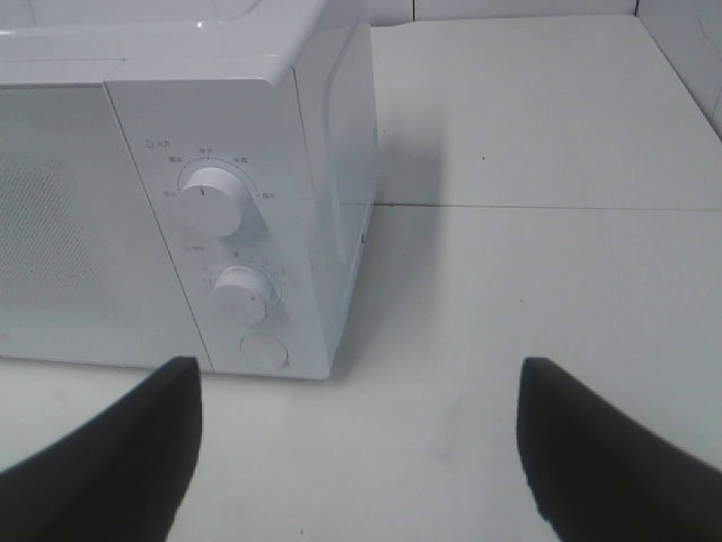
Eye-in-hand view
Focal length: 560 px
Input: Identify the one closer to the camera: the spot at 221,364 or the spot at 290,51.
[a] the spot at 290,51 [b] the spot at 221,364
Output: [a]
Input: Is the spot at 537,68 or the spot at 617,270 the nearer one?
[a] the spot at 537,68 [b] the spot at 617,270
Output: [b]
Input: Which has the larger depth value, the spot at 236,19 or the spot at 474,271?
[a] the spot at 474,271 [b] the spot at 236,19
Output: [a]
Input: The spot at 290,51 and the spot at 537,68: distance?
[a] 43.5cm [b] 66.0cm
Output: [b]
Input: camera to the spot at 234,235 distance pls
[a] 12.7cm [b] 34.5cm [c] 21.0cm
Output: [b]
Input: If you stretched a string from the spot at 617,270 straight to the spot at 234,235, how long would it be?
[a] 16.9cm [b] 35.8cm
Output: [b]
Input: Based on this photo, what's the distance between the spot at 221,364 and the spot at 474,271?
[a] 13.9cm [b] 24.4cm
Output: [b]
